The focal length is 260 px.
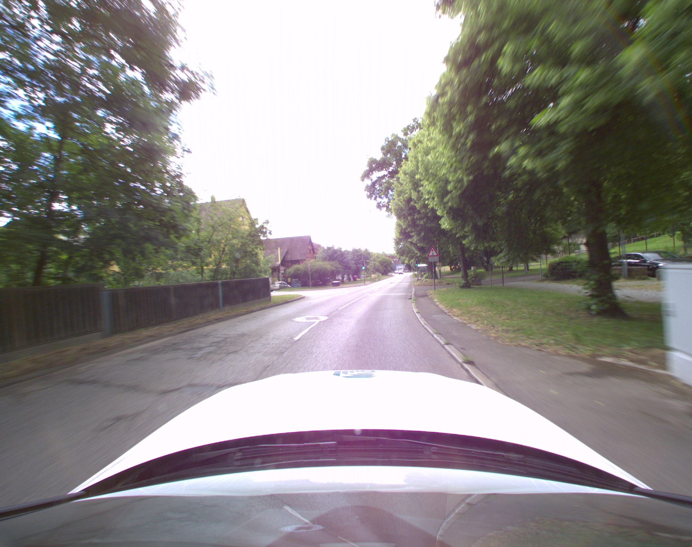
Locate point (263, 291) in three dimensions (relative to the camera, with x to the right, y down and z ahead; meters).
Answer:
(-4.27, 0.96, 12.73)

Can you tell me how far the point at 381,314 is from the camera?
9.69 metres

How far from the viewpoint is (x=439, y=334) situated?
6.03 m

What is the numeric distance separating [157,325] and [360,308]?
742 centimetres

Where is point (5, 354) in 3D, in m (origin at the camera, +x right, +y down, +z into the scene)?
(-5.32, 1.26, 3.99)

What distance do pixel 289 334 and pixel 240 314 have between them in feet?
13.5

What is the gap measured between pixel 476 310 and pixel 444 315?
1.06m

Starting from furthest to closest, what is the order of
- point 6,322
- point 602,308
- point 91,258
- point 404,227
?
point 404,227 → point 91,258 → point 602,308 → point 6,322

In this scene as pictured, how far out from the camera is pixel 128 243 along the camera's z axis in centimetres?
842

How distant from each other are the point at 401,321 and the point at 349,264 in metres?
36.5

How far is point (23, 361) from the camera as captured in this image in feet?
13.3

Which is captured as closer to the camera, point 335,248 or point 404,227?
point 404,227

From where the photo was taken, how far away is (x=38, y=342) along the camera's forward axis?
4.40 metres

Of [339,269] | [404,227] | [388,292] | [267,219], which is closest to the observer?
[404,227]

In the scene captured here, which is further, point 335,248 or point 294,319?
point 335,248

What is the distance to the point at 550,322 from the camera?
5.85 meters

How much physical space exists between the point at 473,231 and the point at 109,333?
10.3 m

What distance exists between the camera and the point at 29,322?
14.0ft

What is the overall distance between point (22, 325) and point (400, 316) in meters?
8.62

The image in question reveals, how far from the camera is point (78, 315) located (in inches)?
196

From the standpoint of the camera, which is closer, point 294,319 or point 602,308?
point 602,308

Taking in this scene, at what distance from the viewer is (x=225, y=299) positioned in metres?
9.76

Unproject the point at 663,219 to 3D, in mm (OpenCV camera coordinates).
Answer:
(4636, -768, 3839)
